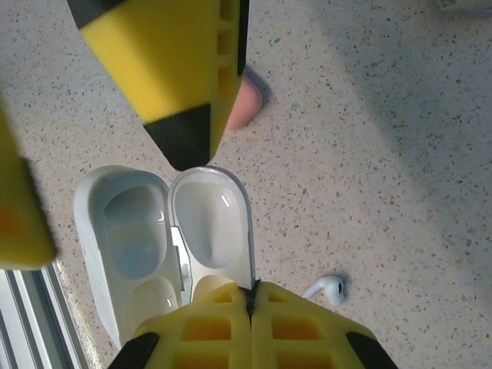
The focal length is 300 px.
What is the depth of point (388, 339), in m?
0.224
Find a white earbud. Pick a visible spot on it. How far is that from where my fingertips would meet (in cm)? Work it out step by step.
Where the fingertips would meet: at (251, 299), depth ≈ 9.3 cm
White earbud: at (334, 286), depth ≈ 22.3 cm
Forward = object depth - fingertip depth = 22.3 - 9.3 = 13.0 cm
Right of the fingertips ≈ 6.3 cm
Down from the fingertips ≈ 3.9 cm
Total distance = √(forward² + right² + down²) = √(13.0² + 6.3² + 3.9²) = 15.0 cm
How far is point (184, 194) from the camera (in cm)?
8.0
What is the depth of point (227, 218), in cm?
8.0
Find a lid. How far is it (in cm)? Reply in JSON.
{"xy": [141, 276], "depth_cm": 8.6}
